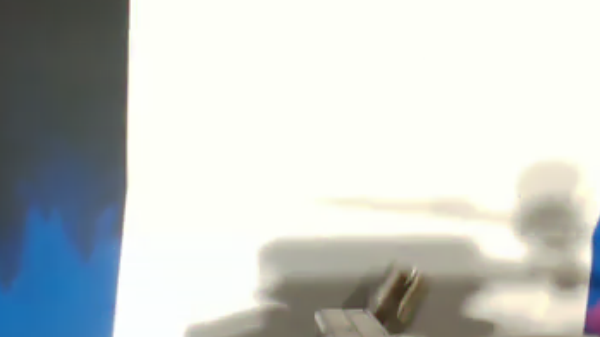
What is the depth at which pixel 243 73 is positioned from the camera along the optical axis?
35.2cm

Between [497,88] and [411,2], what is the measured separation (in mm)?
55

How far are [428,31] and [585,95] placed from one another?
0.246ft

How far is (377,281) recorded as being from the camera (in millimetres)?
360

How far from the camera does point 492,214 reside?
1.192ft

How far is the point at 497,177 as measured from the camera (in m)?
0.363

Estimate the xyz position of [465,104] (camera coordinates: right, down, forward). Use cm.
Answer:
(7.4, -2.9, 36.0)

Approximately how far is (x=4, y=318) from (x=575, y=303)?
0.850 feet

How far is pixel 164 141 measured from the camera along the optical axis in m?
0.350

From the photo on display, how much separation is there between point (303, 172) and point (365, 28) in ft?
0.233

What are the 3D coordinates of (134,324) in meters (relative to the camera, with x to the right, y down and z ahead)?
(-0.075, 0.071, 0.351)

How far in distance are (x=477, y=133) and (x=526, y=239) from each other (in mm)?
53

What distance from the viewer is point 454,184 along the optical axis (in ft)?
1.185

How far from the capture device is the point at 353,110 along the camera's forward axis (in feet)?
1.169

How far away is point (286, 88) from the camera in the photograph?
0.353 meters

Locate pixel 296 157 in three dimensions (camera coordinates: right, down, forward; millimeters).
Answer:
(-2, -5, 355)

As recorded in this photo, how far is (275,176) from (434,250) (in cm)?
7.9

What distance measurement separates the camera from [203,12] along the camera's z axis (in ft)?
1.144
